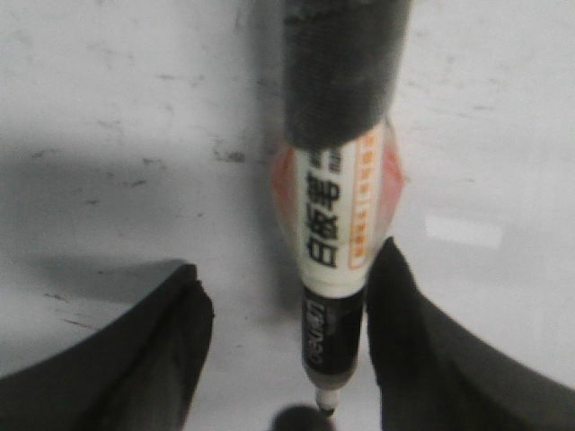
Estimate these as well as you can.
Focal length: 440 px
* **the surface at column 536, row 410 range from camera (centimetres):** 6.1
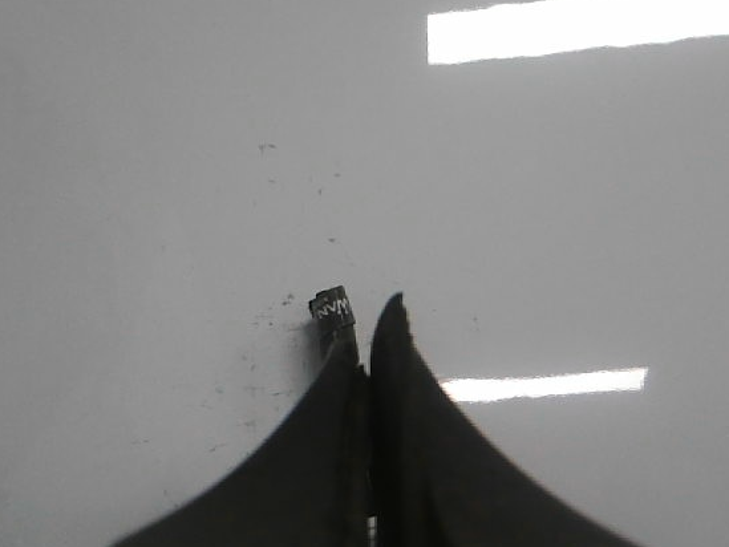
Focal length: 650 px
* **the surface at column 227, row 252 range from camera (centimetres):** 36.5
